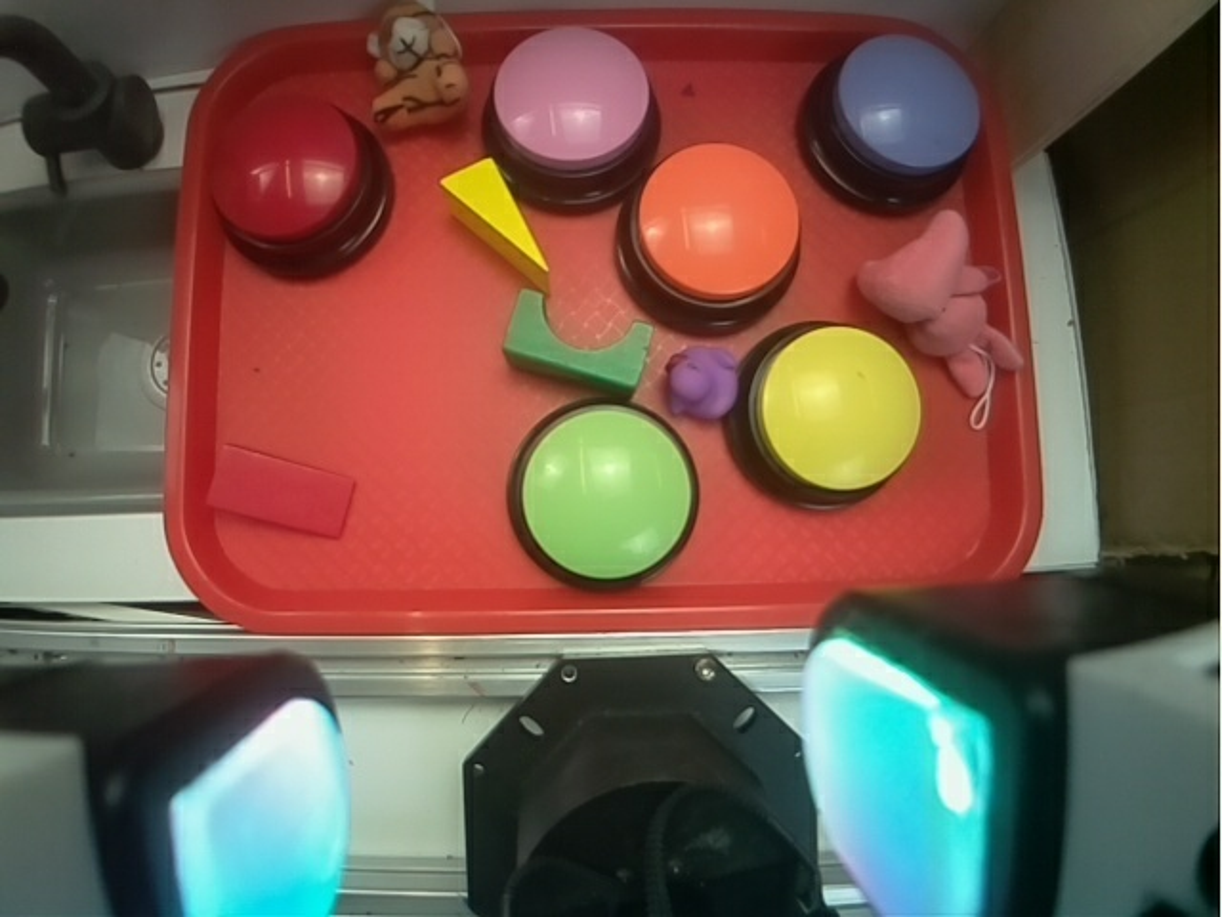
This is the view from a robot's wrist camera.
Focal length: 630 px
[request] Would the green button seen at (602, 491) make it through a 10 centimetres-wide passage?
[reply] Yes
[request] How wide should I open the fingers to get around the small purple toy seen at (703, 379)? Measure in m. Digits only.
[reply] 0.031
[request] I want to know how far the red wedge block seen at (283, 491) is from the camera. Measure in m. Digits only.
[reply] 0.285
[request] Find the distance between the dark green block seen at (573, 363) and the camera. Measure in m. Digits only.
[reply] 0.267
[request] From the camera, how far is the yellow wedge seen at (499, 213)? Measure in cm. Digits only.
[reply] 27.2
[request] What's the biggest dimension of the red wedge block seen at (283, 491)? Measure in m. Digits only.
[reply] 0.062
